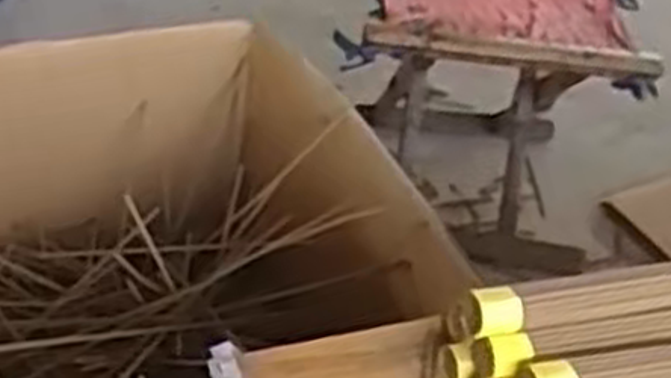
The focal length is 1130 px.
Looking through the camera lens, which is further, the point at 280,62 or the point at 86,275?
the point at 280,62

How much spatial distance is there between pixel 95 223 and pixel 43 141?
0.096m

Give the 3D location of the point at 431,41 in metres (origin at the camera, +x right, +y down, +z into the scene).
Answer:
(0.098, -0.152, 1.200)

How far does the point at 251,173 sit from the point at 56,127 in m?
0.172

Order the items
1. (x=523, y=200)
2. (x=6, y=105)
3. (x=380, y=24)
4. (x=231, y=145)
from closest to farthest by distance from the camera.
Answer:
1. (x=6, y=105)
2. (x=231, y=145)
3. (x=380, y=24)
4. (x=523, y=200)

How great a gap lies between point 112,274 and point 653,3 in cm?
123.0

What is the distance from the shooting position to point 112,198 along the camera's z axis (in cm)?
98.0

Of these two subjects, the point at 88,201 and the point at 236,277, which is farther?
the point at 88,201

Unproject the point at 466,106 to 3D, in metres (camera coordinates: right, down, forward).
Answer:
(0.170, -0.108, 1.525)

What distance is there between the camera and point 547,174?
1479 millimetres

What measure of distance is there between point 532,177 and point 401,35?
1.135 feet

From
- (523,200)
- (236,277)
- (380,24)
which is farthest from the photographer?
(523,200)

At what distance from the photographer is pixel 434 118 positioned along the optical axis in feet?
4.994

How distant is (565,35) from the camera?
127.8 centimetres

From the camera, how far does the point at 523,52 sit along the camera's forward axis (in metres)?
1.209

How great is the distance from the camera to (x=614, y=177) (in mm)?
1500

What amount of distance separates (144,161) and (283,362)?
42.9cm

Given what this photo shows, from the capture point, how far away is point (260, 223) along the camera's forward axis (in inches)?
33.08

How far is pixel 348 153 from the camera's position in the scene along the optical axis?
2.662 feet

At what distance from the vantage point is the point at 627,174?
59.52 inches

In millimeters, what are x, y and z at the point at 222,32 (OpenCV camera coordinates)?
(-93, -129, 937)

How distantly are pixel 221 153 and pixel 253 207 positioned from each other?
146 millimetres
